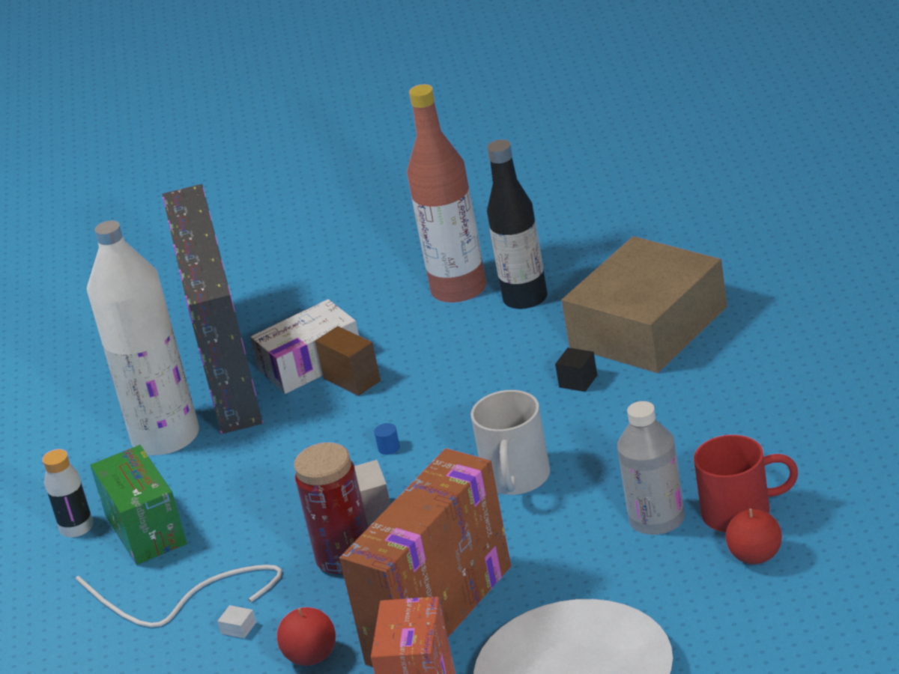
viewer distance to the jar @ (330, 502) = 283cm.
the block @ (347, 360) depth from viewpoint = 316cm.
the spot at pixel (109, 449) depth value = 318cm.
distance camera to the mug @ (512, 440) = 293cm.
camera depth of the cylinder @ (386, 439) = 306cm.
the spot at pixel (513, 263) camera depth = 326cm.
distance from camera to the spot at pixel (543, 577) = 283cm.
3D distance between the jar @ (330, 502) and the spot at pixel (685, 293) = 57cm.
